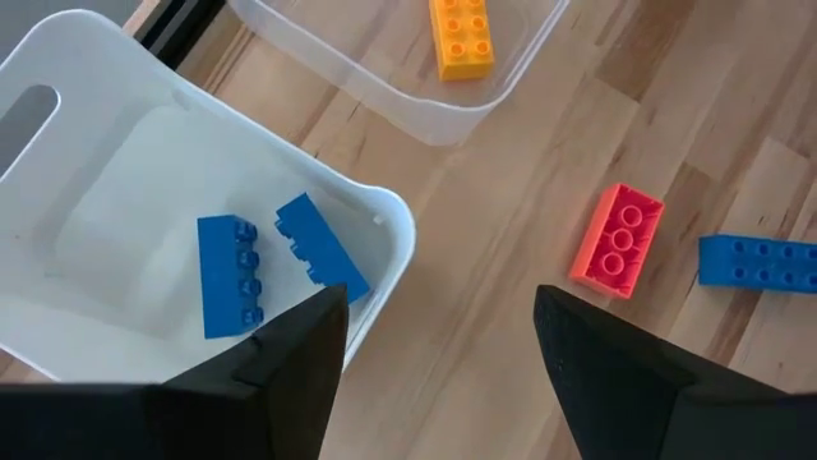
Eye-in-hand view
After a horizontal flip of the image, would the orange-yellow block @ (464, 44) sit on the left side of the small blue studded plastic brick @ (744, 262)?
No.
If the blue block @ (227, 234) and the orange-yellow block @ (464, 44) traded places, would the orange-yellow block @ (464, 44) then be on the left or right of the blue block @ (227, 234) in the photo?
Left.
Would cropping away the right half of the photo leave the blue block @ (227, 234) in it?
Yes.
